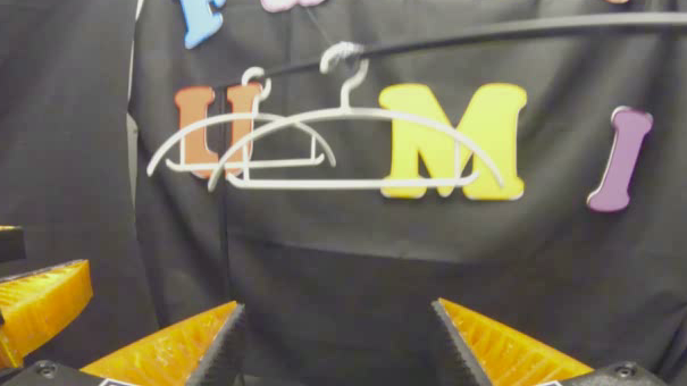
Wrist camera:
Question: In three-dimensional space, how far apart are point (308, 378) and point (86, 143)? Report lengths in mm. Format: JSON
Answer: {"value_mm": 1022}

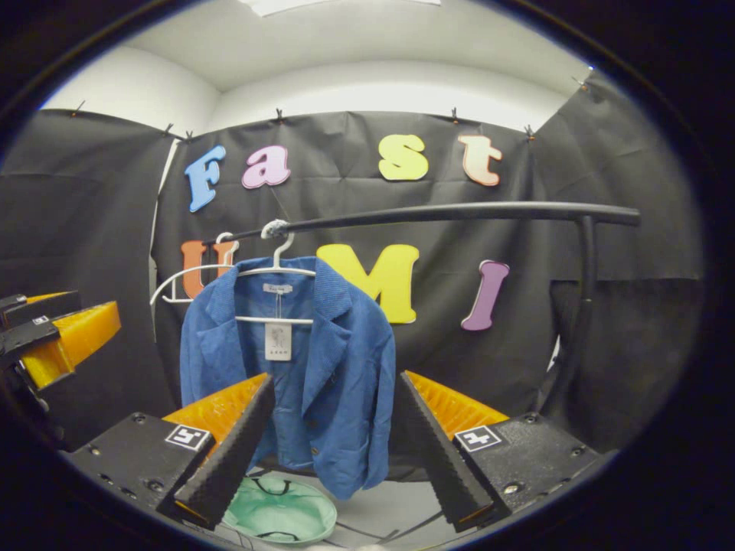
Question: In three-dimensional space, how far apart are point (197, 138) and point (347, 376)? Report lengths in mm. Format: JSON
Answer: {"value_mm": 1466}

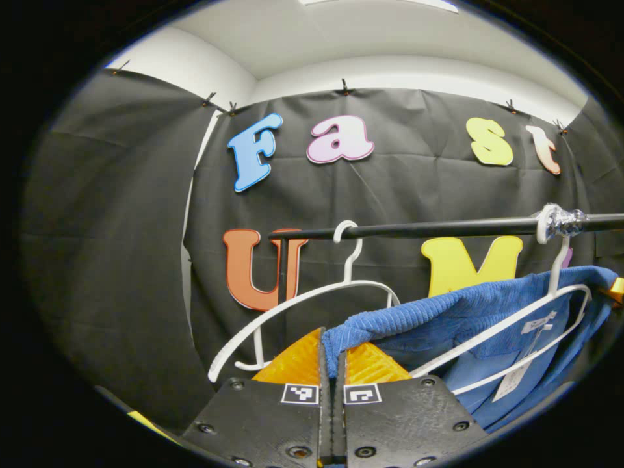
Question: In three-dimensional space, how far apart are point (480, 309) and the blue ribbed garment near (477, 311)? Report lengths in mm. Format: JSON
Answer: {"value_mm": 4}

